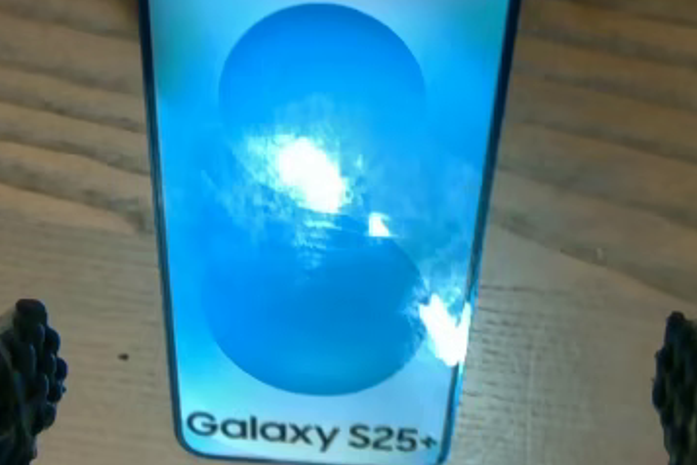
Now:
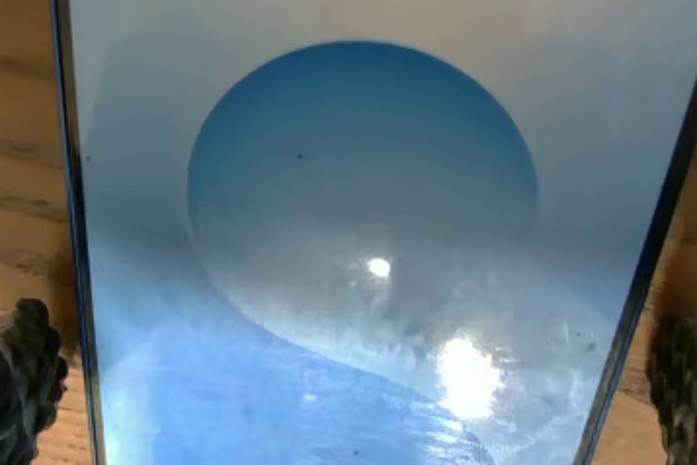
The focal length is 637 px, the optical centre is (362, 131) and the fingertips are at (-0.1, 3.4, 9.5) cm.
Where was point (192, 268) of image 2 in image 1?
[222, 149]
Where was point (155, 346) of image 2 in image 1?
[199, 205]
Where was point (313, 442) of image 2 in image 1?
[303, 265]
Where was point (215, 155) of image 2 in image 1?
[236, 73]
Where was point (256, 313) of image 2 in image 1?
[263, 179]
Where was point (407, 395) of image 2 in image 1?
[360, 228]
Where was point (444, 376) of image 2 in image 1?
[382, 213]
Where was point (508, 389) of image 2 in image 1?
[422, 220]
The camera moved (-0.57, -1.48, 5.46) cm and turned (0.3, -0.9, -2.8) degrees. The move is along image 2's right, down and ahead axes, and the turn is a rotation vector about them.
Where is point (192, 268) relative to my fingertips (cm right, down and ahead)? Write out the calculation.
Match in image 1: (222, 149)
Lens distortion: small
With the camera's turn undone = (222, 149) rotated by (-0.3, 0.9, 2.8) degrees = (232, 146)
Shift in y = 146 - 268 = -122 px
Pixels from centre = 146 - 131 = 15 px
Depth = (focal length × move down - pixels from centre × move ahead) / shift = (637 × (-1.48) - 15 × 5.46) / (-122) = (-942.76 - 81.9) / (-122) = -1024.66 / (-122) = 8.4 cm
Right of the camera = (x - centre x) × depth / focal length = (192 - 362) × 8.4 / 637 = -2.2 cm
Down from the camera = (y - centre y) × depth / focal length = (268 - 131) × 8.4 / 637 = 1.8 cm
Offset = (right, down, depth) - fingertips = (-2.2, 1.8, 8.4) - (-0.1, 3.4, 9.5) = (-2.1, -1.6, -1.1) cm
Between the fingers? no
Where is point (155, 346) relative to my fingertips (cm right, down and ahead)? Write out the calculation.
Match in image 1: (199, 205)
Lens distortion: small
With the camera's turn undone = (199, 205) rotated by (-0.3, 0.9, 2.8) degrees = (206, 200)
Shift in y = 200 - 346 = -146 px
Pixels from centre = 200 - 131 = 69 px
Depth = (focal length × move down - pixels from centre × move ahead) / shift = (637 × (-1.48) - 69 × 5.46) / (-146) = (-942.76 - 376.74) / (-146) = -1319.5 / (-146) = 9.0 cm
Right of the camera = (x - centre x) × depth / focal length = (155 - 362) × 9.0 / 637 = -2.9 cm
Down from the camera = (y - centre y) × depth / focal length = (346 - 131) × 9.0 / 637 = 3.0 cm
Offset = (right, down, depth) - fingertips = (-2.9, 3.0, 9.0) - (-0.1, 3.4, 9.5) = (-2.8, -0.4, -0.5) cm
Between the fingers? maybe
